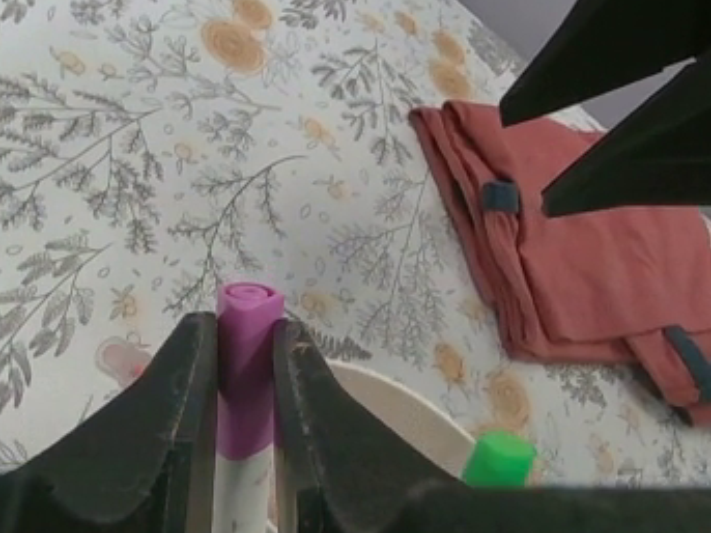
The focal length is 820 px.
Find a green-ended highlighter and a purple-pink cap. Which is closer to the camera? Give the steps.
Green-ended highlighter: at (500, 461), depth ≈ 22.8 cm
Purple-pink cap: at (251, 310), depth ≈ 14.3 cm
Depths: 14.3 < 22.8
Answer: purple-pink cap
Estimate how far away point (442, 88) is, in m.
0.553
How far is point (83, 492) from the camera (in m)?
0.073
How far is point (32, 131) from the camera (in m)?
0.351
